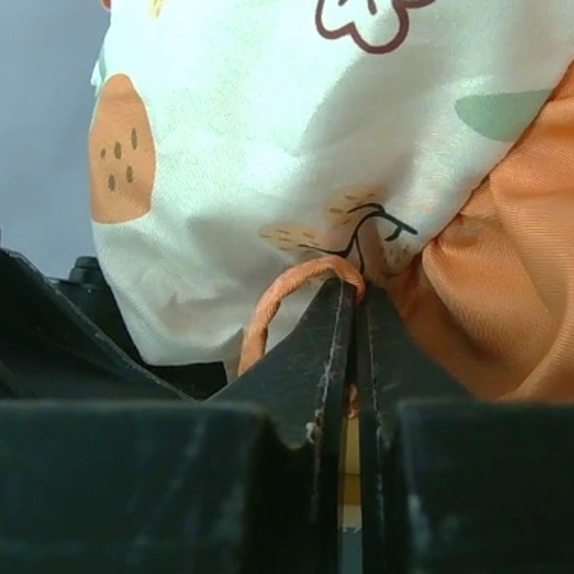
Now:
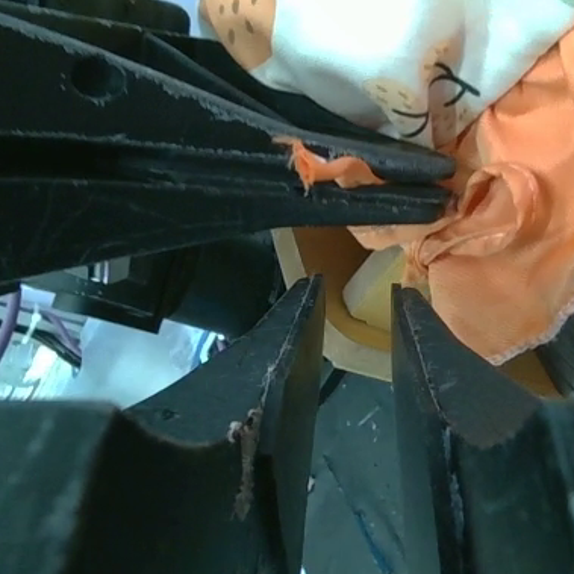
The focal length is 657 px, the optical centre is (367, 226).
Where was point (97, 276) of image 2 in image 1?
hidden
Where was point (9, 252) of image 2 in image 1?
moved
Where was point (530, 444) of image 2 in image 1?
on the gripper
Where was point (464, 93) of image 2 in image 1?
[400, 229]
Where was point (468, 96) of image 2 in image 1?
[405, 233]
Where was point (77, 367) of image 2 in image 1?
hidden
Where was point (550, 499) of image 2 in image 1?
on the gripper
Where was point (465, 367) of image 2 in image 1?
on the gripper
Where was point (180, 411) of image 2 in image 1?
on the gripper
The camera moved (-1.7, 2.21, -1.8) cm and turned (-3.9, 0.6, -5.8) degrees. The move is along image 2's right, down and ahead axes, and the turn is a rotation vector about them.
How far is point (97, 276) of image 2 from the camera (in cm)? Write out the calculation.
In image 1: hidden, so can't triangulate
Depth by eye ≈ 31.2 cm
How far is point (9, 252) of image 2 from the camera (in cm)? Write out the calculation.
In image 1: it moved, so can't triangulate
Depth by eye ≈ 11.4 cm
